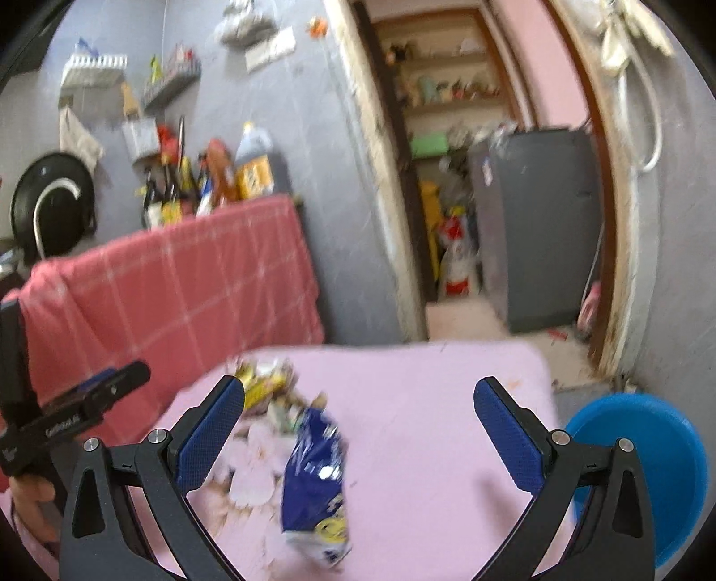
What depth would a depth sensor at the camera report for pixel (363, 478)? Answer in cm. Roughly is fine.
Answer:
about 18 cm
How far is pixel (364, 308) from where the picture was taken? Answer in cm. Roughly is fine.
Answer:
about 81 cm
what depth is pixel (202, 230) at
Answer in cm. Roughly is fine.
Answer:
about 40 cm
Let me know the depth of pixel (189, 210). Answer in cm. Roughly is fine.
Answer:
about 66 cm
